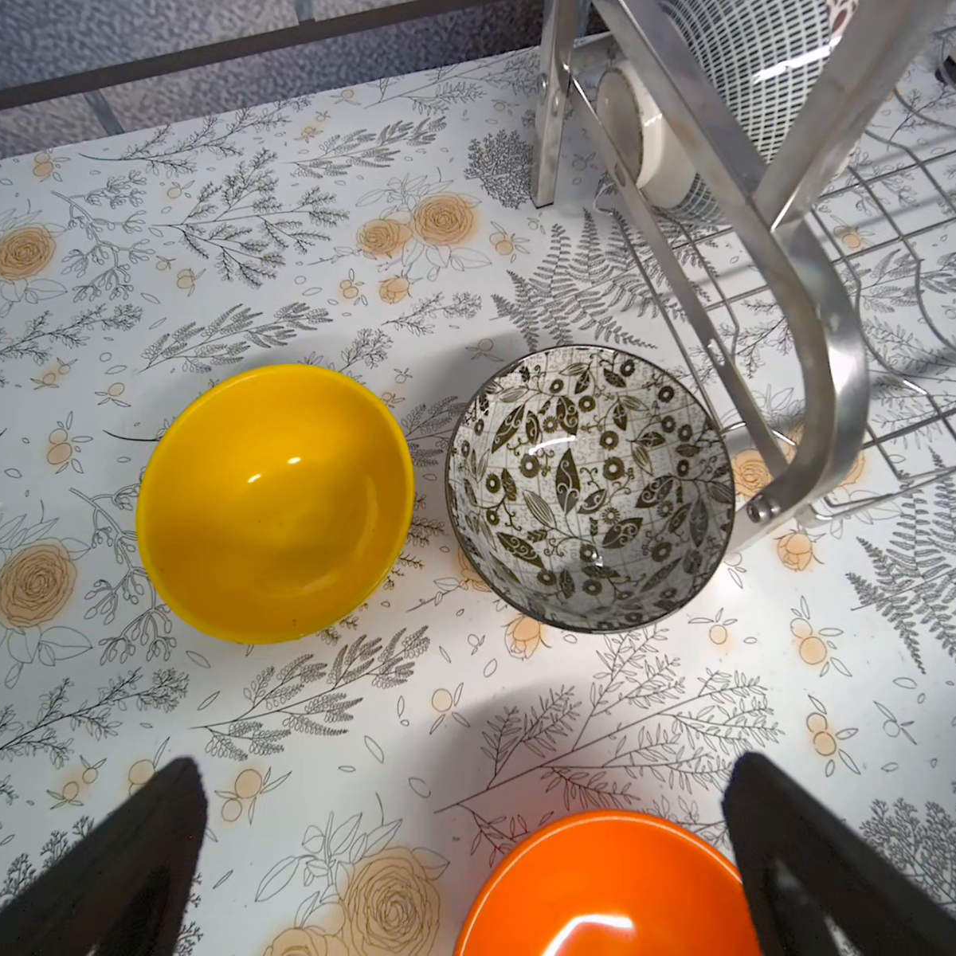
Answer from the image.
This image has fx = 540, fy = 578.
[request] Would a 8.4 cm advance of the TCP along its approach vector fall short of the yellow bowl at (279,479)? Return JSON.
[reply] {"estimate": true}
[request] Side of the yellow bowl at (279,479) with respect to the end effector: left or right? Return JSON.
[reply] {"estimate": "left"}
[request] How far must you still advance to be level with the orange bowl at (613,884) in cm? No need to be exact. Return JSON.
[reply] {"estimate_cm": 5}
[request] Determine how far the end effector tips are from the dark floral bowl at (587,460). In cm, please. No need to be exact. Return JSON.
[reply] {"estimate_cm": 20}
